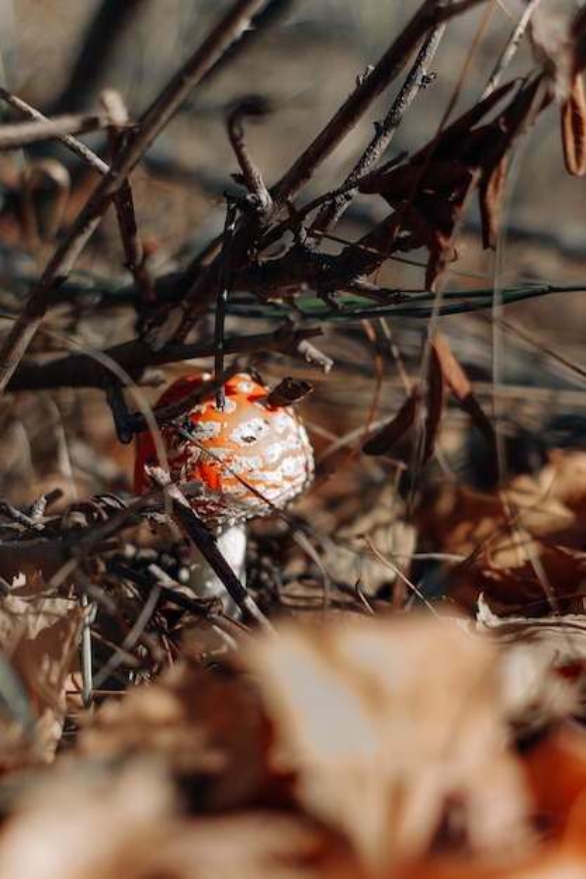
Which one is closer to the lens, the white mushroom stem at pixel [233, 559] or the dry leaf at pixel [392, 733], in this image?
Answer:
The dry leaf is nearer the lens.
Which one is closer to the lens, the mushroom at pixel [231, 464] or the spot at pixel [325, 709], in this image?
Answer:
The spot at pixel [325, 709] is nearer the lens.
Which one is closer to the lens, the spot at pixel [427, 670] or the spot at pixel [276, 435], in this image?
Answer:
The spot at pixel [427, 670] is nearer the lens.
Which one is closer to the lens, the spot at pixel [284, 466] or the thin branch at pixel [210, 551], in this image?
Answer:
The thin branch at pixel [210, 551] is nearer the lens.
Give me the range from the camera to the forked twig at pixel [382, 134]. I need it in centimetres.
Answer:
It's 43.6 cm away.
